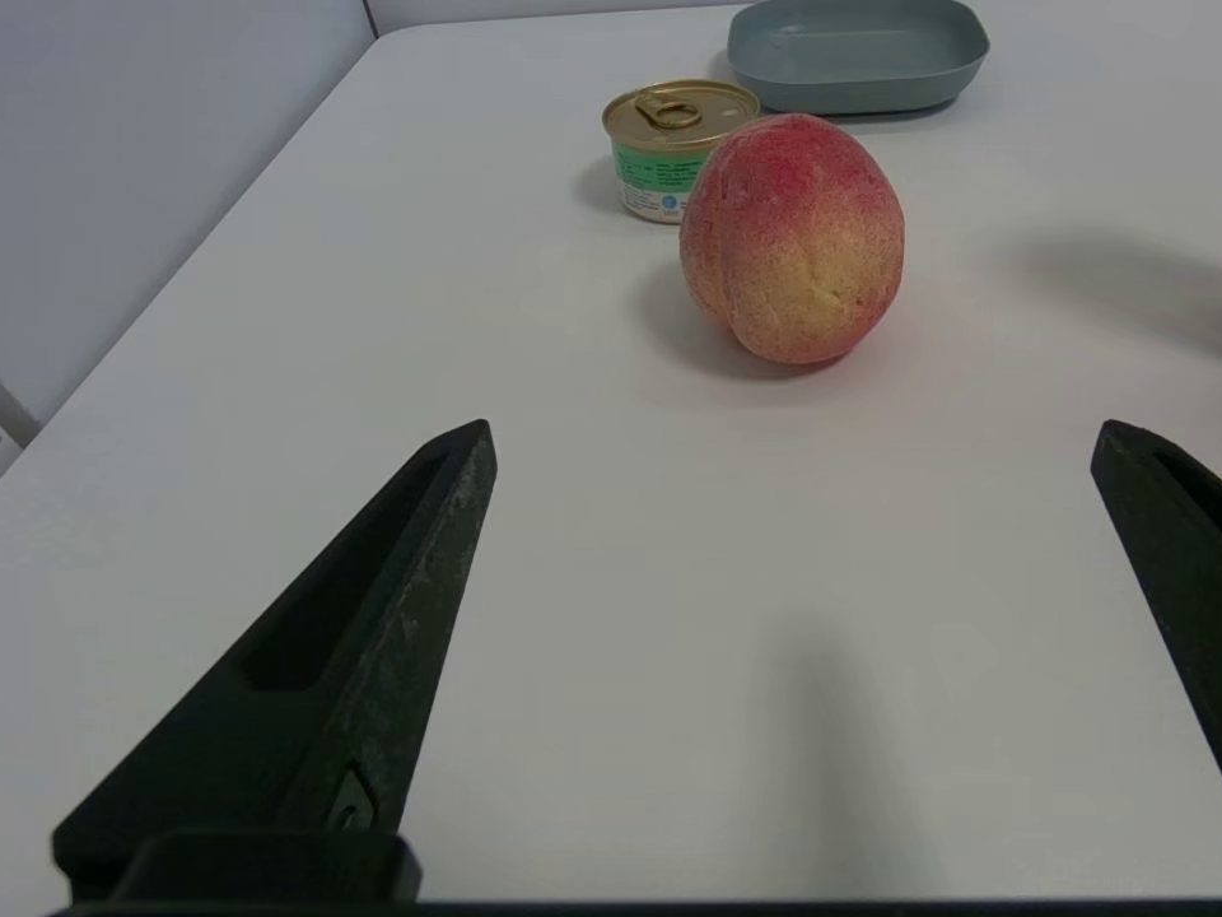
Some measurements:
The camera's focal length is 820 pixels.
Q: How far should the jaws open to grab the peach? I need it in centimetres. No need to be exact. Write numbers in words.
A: seven centimetres
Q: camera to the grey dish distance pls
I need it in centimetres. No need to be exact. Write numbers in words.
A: forty-six centimetres
